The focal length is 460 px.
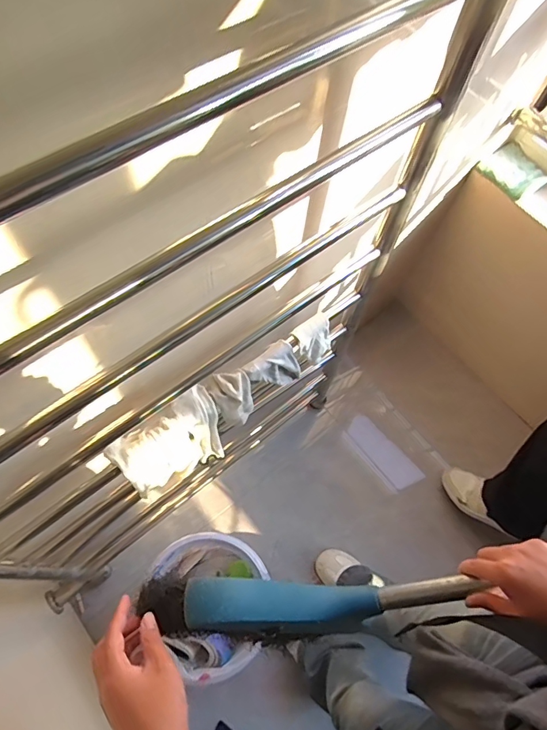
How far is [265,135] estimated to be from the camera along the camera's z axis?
544mm

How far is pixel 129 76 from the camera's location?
2.078 feet

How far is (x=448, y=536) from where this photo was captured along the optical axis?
1.247 metres

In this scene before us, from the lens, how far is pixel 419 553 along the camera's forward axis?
120.8 centimetres

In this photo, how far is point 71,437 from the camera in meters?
0.805

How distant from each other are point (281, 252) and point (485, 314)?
85.6 cm

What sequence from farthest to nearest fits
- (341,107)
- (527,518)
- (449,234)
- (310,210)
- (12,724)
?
(449,234) > (527,518) > (12,724) > (310,210) > (341,107)

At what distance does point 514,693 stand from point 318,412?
1060 millimetres

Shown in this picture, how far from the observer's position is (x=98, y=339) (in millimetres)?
744

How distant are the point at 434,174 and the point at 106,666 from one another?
3.314 ft

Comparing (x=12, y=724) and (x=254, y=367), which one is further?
(x=12, y=724)

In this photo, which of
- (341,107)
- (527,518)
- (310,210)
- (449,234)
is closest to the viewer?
(341,107)

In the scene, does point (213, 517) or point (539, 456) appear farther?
point (213, 517)

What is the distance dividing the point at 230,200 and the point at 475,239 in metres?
0.874

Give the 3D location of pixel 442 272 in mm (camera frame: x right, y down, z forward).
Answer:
(504, -275, 1368)

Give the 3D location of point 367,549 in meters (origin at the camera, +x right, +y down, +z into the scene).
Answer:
(0.252, 0.492, 1.228)

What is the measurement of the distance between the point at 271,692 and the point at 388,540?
18.27 inches

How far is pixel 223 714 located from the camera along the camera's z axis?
1079 millimetres

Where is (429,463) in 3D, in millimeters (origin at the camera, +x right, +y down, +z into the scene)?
(718, 454, 2108)

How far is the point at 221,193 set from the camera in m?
0.565

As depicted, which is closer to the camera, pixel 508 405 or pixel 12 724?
pixel 12 724

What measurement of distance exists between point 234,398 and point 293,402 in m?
0.545

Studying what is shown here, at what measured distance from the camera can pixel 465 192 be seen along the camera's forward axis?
1131 mm
